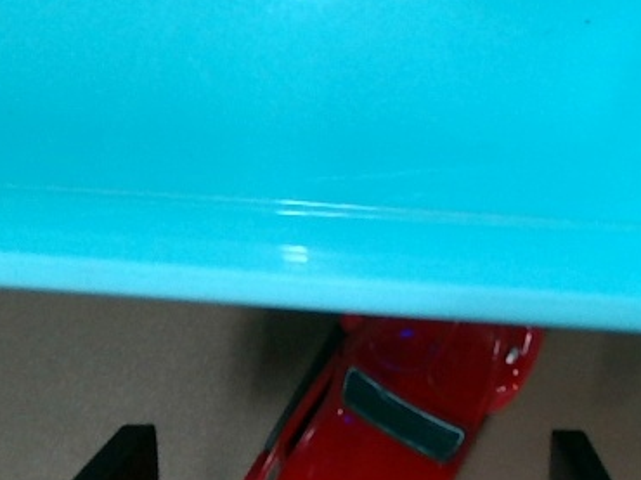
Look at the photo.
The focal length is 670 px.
range to the red beetle toy seen at [375, 475]:
16cm
